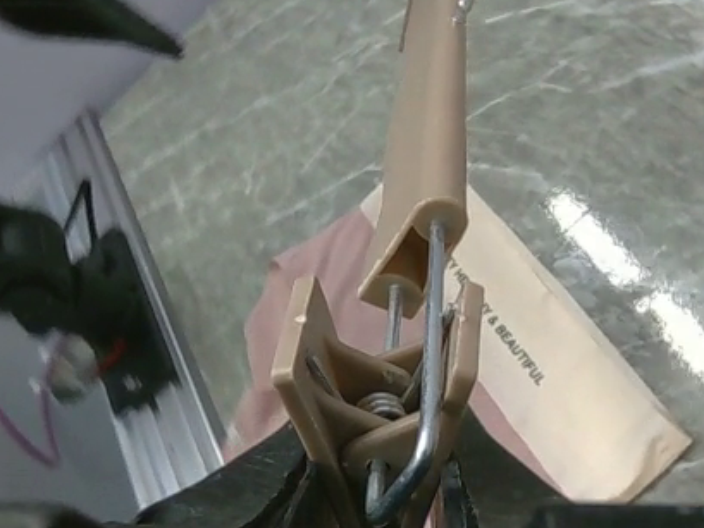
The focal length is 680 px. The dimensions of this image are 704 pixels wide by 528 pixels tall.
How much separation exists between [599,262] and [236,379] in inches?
11.79

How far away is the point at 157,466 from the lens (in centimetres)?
56.3

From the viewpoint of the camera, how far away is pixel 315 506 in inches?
4.04

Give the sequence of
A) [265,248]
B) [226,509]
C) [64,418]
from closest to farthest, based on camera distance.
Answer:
[226,509]
[265,248]
[64,418]

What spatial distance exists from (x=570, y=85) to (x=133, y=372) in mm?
436

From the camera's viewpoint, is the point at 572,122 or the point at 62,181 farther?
the point at 62,181

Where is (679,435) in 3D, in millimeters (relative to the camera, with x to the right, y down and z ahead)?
(182, 96, 357)

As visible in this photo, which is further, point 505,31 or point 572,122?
point 505,31

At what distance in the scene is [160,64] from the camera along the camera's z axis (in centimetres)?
78.6

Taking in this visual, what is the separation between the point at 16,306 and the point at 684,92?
511 millimetres

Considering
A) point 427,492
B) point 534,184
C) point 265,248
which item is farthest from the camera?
point 265,248

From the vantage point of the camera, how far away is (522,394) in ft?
1.360

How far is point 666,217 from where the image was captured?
40.8 cm

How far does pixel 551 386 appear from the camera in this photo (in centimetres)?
40.7

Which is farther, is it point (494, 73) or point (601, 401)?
point (494, 73)

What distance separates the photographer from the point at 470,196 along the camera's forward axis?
49.4 centimetres

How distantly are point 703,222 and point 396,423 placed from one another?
363mm

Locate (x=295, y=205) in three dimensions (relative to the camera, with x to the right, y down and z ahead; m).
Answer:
(-0.047, -0.049, 0.589)

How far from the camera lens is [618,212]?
0.427 meters

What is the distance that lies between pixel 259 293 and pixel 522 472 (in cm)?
49.8

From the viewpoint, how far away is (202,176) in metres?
0.672

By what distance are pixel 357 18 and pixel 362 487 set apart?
23.16 inches

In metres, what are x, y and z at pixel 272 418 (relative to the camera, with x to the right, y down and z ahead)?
(-0.060, 0.118, 0.518)
